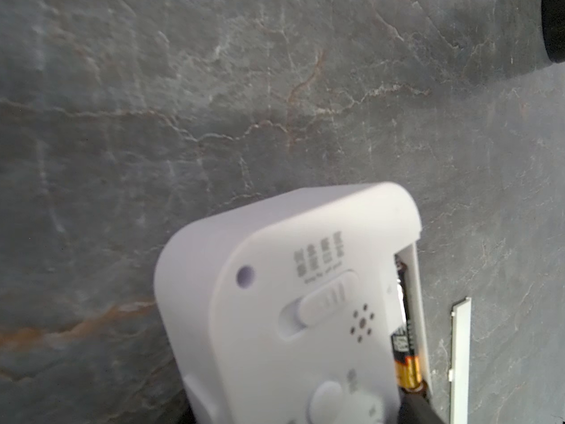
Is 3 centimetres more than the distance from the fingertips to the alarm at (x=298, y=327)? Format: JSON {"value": false}
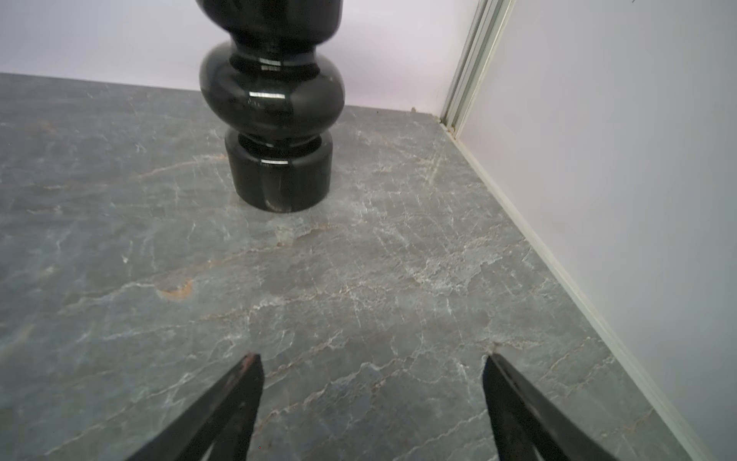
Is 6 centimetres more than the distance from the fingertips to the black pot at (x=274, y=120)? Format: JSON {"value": false}
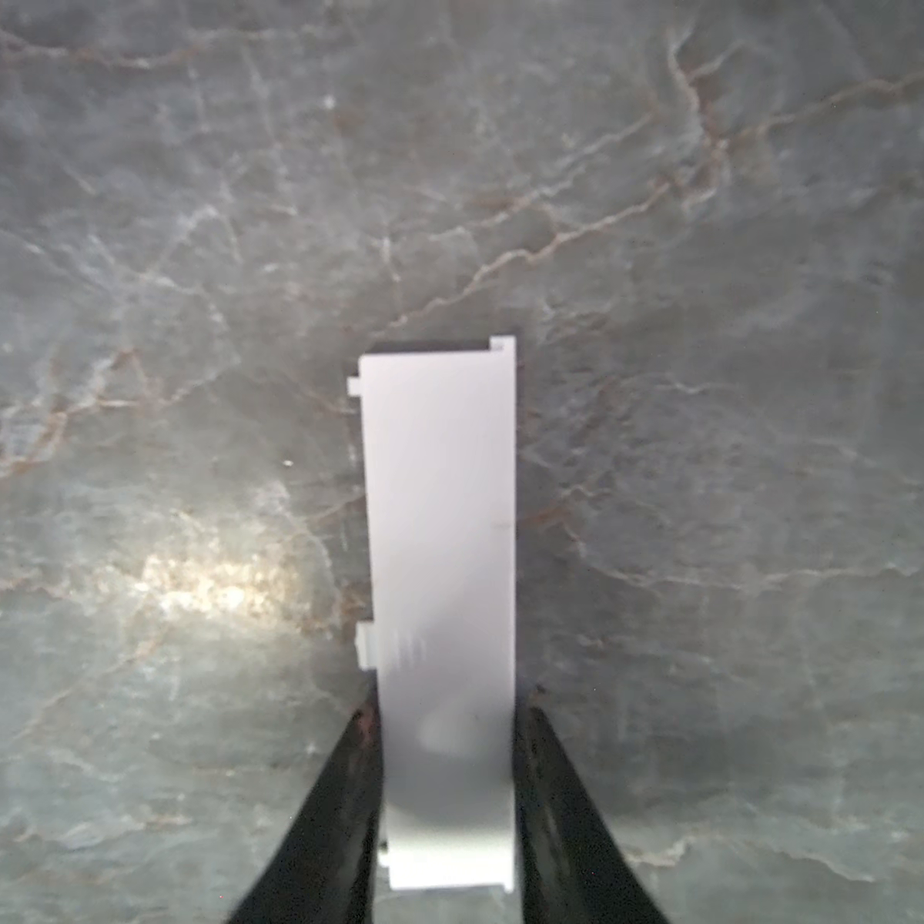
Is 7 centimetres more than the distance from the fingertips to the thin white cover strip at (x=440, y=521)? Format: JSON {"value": true}
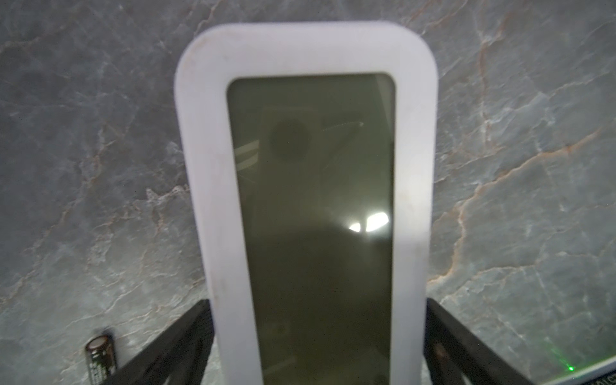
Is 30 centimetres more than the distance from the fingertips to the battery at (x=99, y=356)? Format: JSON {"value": true}
